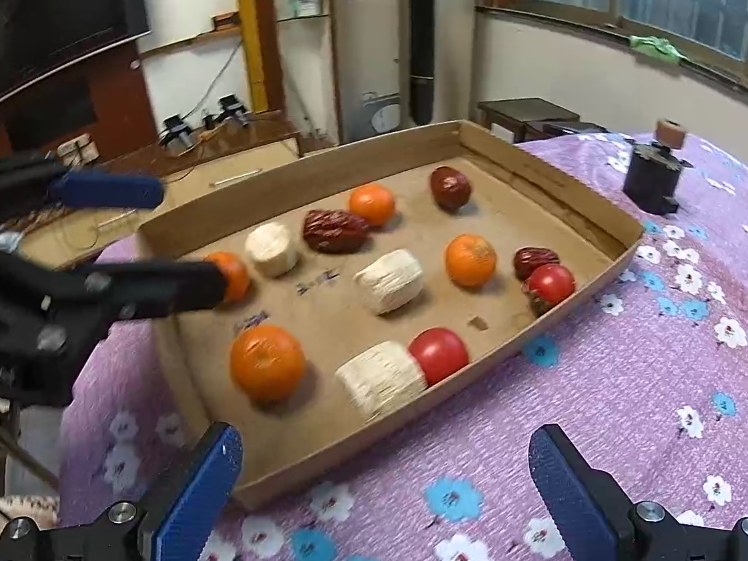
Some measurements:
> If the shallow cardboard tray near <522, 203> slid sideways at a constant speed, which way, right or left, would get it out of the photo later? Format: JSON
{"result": "left"}
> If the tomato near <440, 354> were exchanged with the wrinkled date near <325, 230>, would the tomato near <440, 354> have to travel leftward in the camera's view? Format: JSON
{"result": "yes"}
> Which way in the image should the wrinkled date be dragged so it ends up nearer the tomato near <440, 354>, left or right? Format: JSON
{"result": "right"}
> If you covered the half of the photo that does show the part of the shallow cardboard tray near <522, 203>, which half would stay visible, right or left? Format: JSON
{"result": "left"}
